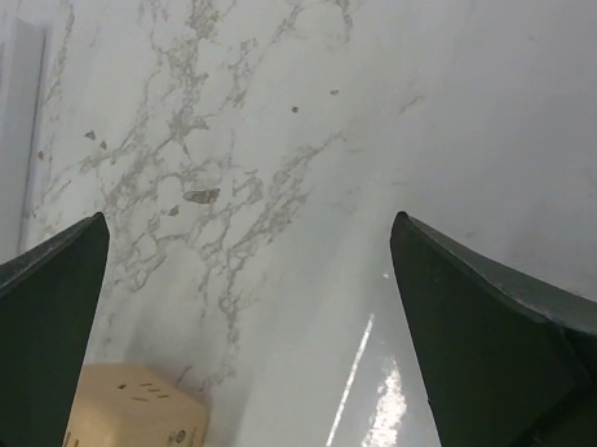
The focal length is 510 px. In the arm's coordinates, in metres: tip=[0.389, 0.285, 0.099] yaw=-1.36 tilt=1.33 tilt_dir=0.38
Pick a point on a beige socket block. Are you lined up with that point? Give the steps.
Beige socket block: pixel (132, 421)
Where the gripper would land, going straight down: (366, 272)
Error right in the image ≈ -0.089 m
Error up in the image ≈ -0.058 m
Image right, in the arm's axes = (cos(yaw), sin(yaw)) = (cos(-1.36), sin(-1.36)) = (0.209, -0.978)
Image up, in the arm's axes = (-sin(yaw), cos(yaw)) = (0.978, 0.209)
Move = error right * image right + error up * image up = -0.089 * (0.209, -0.978) + (-0.058) * (0.978, 0.209) = (-0.075, 0.075) m
Target = tip + move = (0.389, 0.285) + (-0.075, 0.075) = (0.314, 0.360) m
Distance to move = sqrt((-0.075)^2 + 0.075^2) = 0.106 m
Lined up (within 0.02 m)? 0.106 >= 0.02, so no
